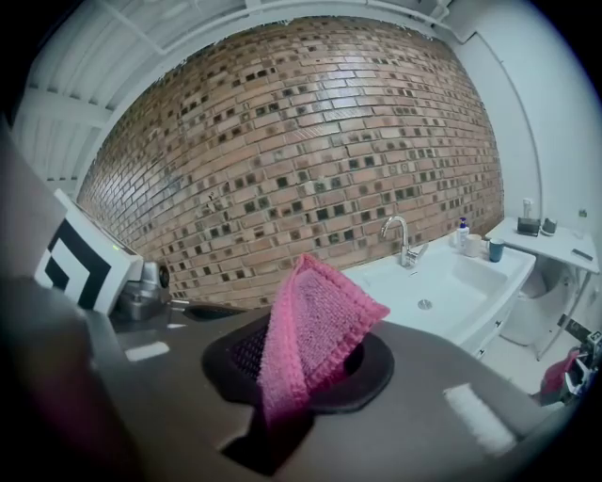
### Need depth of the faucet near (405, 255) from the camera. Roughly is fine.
around 57 cm

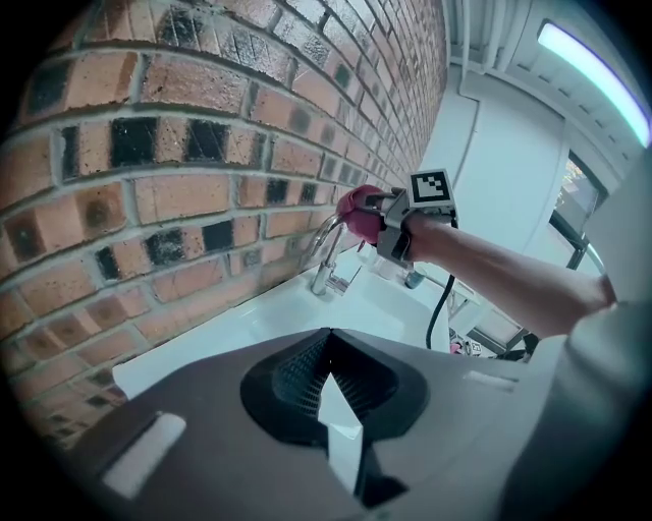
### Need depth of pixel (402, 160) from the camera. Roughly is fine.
around 69 cm

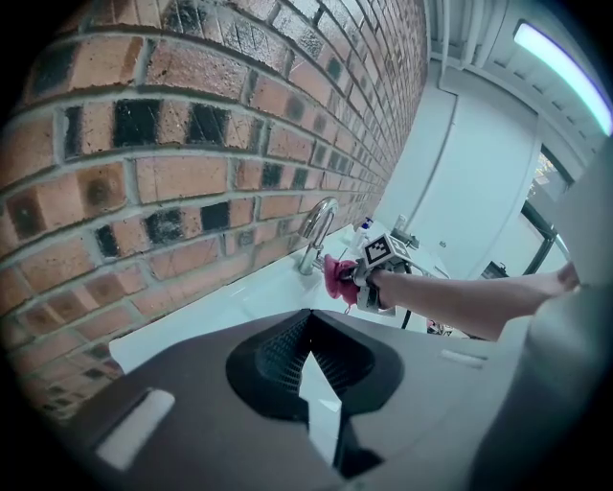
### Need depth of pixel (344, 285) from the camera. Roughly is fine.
around 34 cm

